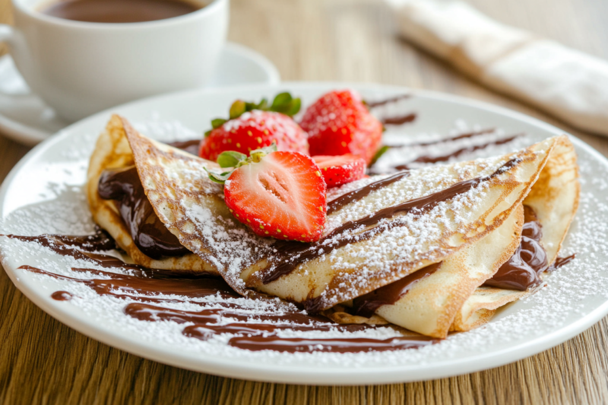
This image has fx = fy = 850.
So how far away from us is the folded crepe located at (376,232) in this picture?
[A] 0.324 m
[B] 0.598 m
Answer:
[A] 0.324 m
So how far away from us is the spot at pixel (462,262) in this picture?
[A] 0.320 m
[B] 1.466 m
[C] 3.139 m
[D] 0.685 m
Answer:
[A] 0.320 m
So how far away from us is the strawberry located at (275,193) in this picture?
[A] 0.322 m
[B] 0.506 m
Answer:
[A] 0.322 m
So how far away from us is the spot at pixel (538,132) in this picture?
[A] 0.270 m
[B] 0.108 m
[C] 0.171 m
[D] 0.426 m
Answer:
[D] 0.426 m
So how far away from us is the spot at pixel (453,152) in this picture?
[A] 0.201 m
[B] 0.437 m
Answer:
[B] 0.437 m
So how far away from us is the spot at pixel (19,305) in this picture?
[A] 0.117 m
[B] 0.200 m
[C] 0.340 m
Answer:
[C] 0.340 m
